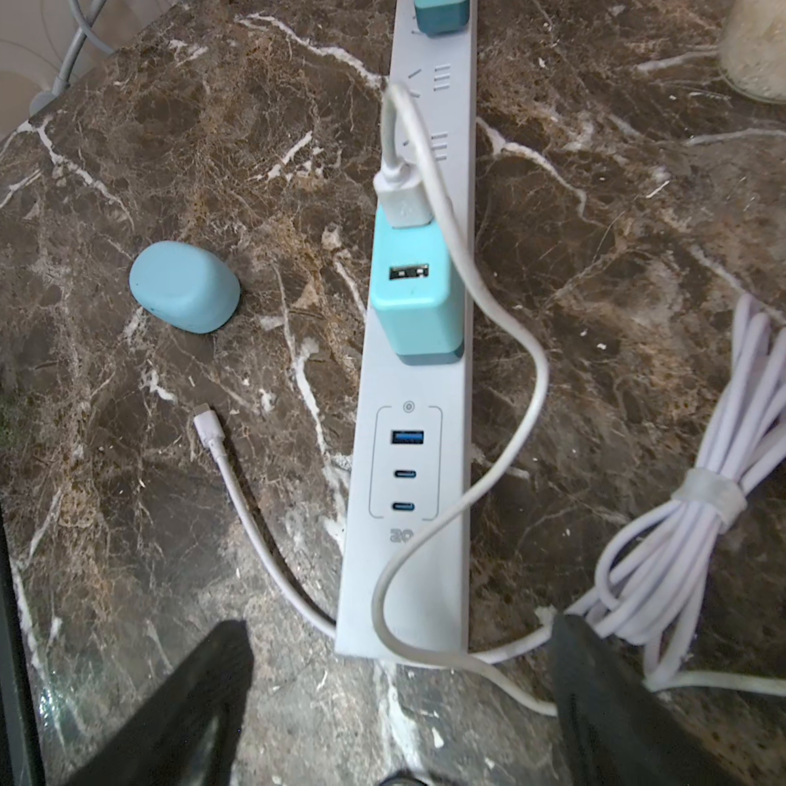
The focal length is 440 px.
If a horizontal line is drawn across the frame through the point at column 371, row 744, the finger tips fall above it.
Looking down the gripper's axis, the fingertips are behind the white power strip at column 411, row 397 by 8.9cm.
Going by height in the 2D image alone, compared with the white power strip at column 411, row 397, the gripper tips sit lower.
